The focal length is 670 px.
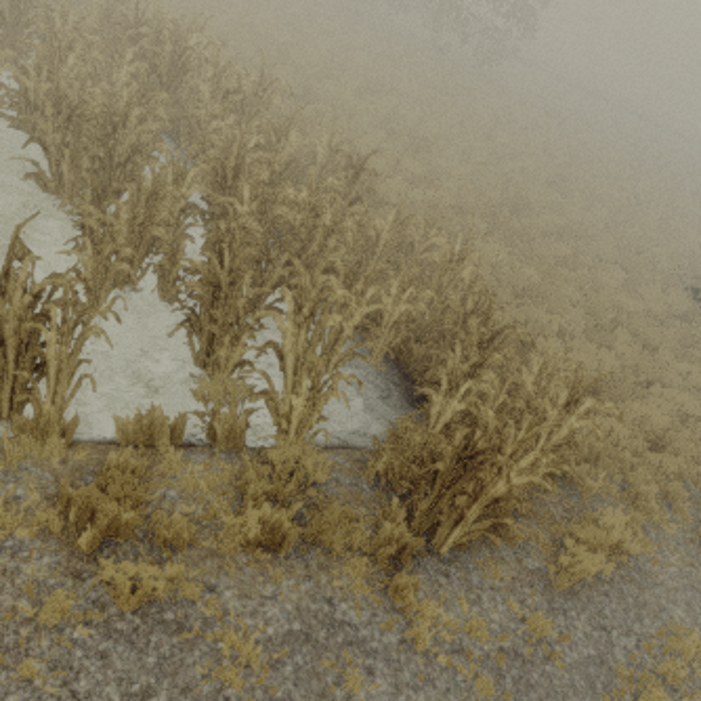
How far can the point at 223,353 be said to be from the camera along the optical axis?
23.8ft

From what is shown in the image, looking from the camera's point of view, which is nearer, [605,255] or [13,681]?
[13,681]

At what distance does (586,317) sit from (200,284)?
28.2 feet

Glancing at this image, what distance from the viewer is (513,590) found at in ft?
21.8

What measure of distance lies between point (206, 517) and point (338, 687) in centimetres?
174

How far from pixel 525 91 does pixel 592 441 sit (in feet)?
107

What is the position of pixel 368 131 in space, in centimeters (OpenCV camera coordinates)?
(47, -556, 1680)

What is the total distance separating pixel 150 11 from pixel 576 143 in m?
19.7

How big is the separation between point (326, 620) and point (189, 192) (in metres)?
5.79

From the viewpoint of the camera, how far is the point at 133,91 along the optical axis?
922 centimetres

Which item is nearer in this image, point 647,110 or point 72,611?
point 72,611

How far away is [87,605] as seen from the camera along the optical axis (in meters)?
4.87

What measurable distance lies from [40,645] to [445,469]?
3419 millimetres

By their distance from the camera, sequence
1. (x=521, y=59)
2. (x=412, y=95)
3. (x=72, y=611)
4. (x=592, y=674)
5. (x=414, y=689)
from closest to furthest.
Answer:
(x=72, y=611) < (x=414, y=689) < (x=592, y=674) < (x=412, y=95) < (x=521, y=59)

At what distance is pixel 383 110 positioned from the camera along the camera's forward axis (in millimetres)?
20057

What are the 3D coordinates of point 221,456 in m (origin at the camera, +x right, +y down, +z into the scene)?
(-1.26, 1.03, 6.66)

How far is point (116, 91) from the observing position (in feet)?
33.9

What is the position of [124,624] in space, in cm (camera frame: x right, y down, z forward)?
(-159, 193, 487)

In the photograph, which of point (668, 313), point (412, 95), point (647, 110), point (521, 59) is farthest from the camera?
point (647, 110)

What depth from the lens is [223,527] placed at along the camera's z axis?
19.2ft

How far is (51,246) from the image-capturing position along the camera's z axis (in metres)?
9.01

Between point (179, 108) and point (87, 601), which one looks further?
point (179, 108)
